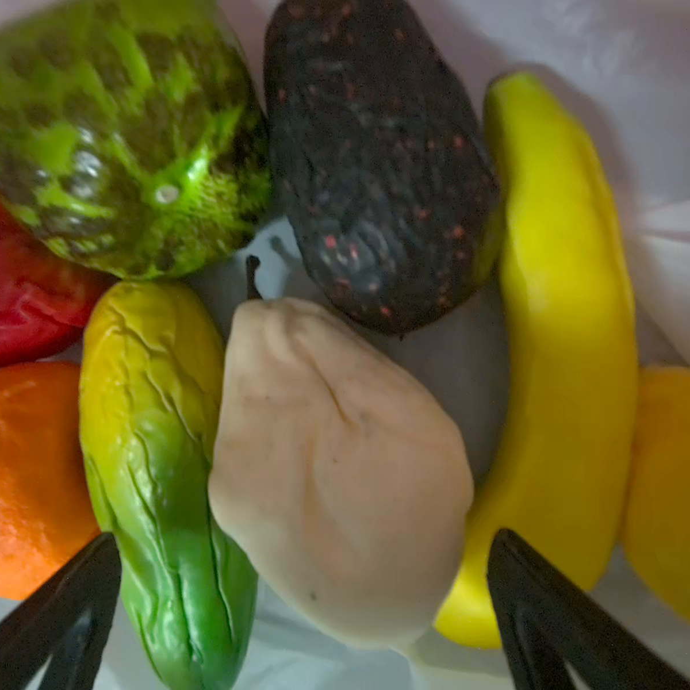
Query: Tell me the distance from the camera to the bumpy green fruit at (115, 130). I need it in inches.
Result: 3.5 inches
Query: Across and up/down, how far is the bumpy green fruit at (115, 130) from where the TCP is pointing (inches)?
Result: Left by 1.7 inches and up by 3.5 inches
